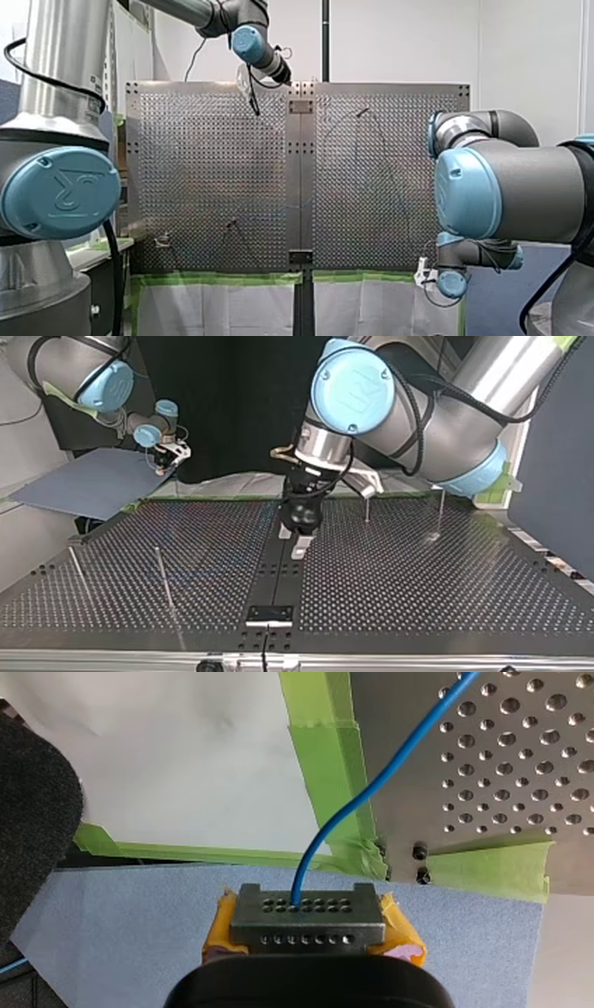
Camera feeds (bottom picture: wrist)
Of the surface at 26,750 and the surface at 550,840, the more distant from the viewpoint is the surface at 26,750.
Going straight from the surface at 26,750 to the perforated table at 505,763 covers 0.36 m.
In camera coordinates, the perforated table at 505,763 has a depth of 0.24 m.
